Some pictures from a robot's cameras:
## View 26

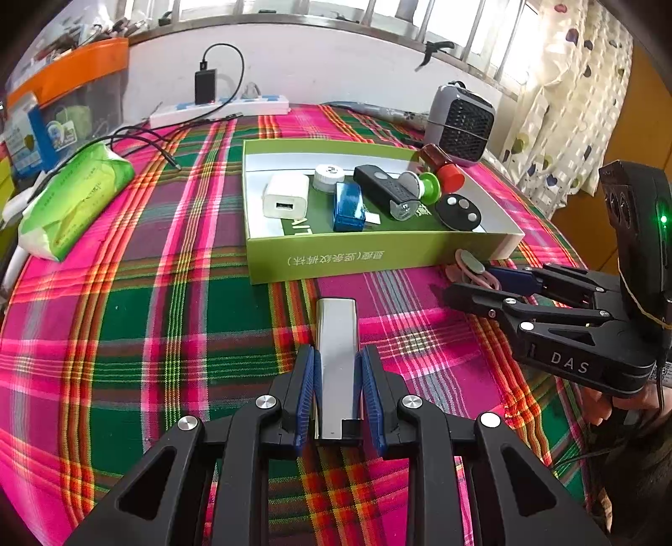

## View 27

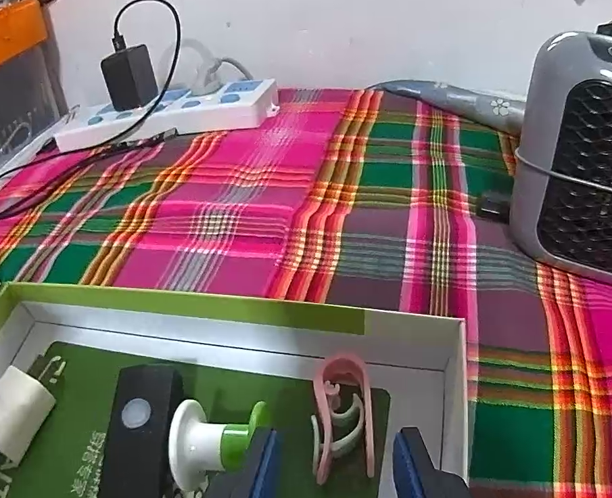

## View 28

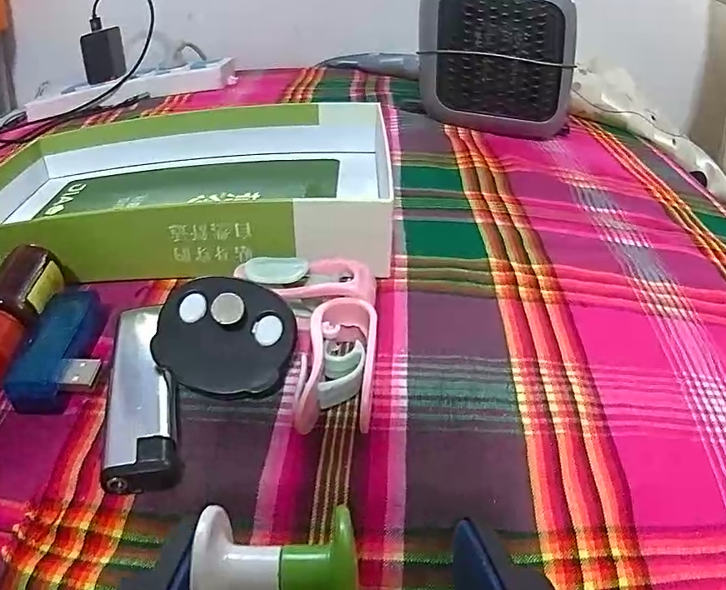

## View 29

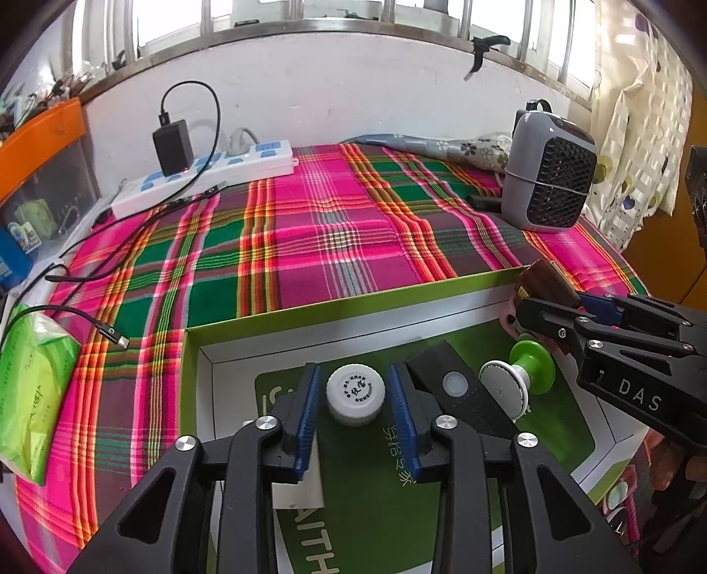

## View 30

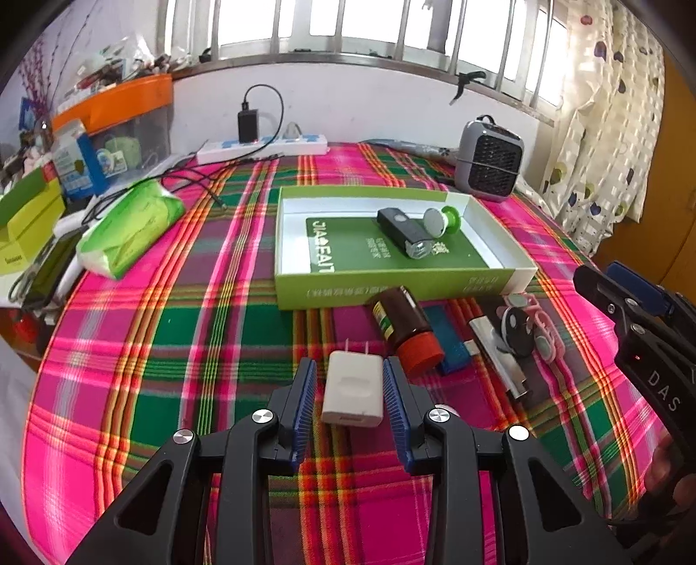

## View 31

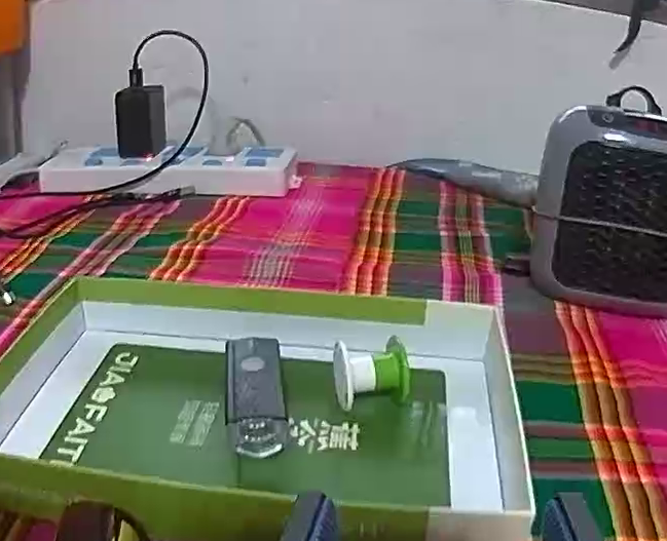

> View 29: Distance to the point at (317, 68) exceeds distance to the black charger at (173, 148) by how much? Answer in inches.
Approximately 2.2 inches
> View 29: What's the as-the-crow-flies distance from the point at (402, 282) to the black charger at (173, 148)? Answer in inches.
Approximately 12.0 inches
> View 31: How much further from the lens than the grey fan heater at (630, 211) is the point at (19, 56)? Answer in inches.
Approximately 12.6 inches
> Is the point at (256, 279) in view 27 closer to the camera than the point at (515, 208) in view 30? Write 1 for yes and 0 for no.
1
